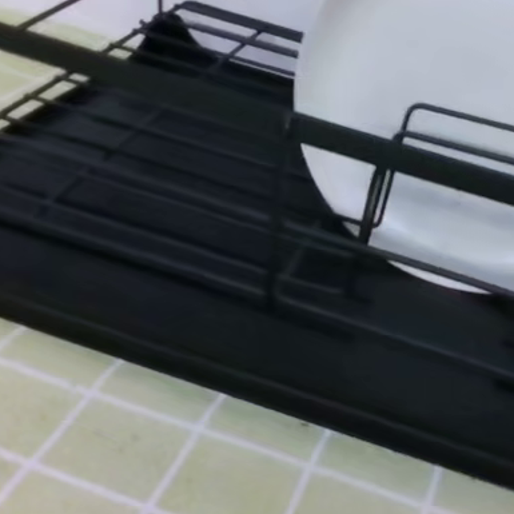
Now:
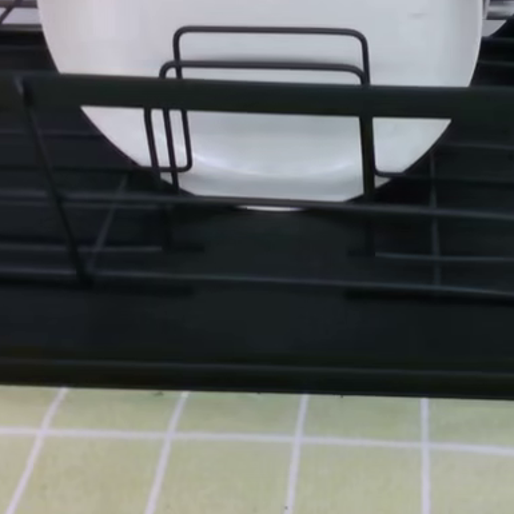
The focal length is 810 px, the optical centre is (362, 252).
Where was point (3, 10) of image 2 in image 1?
[238, 44]
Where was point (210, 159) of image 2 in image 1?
[395, 222]
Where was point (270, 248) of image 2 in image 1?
[433, 319]
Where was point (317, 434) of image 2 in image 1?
[445, 509]
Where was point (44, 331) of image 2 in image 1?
[220, 338]
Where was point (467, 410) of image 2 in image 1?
out of view
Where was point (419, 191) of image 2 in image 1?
out of view
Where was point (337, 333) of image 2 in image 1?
[482, 417]
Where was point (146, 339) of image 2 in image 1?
[307, 371]
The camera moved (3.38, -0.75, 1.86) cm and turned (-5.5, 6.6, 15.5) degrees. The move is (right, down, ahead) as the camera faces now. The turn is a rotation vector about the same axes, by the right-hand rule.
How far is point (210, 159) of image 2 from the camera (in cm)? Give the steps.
Same point in image 1: (395, 222)
Lens distortion: small
Corrected for the turn = (395, 222) rotated by (5.5, -6.6, -15.5) degrees = (283, 149)
Shift in x = 283 - 210 = 73 px
Pixels from centre = 283 - 362 = -79 px
Depth = (focal length * move right - pixels from centre * move ahead) / shift = (810 * 3.38 - (-79) * 1.86) / 73 = (2737.8 - (-146.94)) / 73 = 2884.74 / 73 = 39.5 cm
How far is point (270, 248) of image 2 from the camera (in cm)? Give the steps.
Same point in image 1: (433, 319)
Lens distortion: small
Corrected for the turn = (433, 319) rotated by (5.5, -6.6, -15.5) degrees = (345, 233)
Shift in x = 345 - 270 = 75 px
Pixels from centre = 345 - 362 = -17 px
Depth = (focal length * move right - pixels from centre * move ahead) / shift = (810 * 3.38 - (-17) * 1.86) / 75 = (2737.8 - (-31.62)) / 75 = 2769.42 / 75 = 36.9 cm
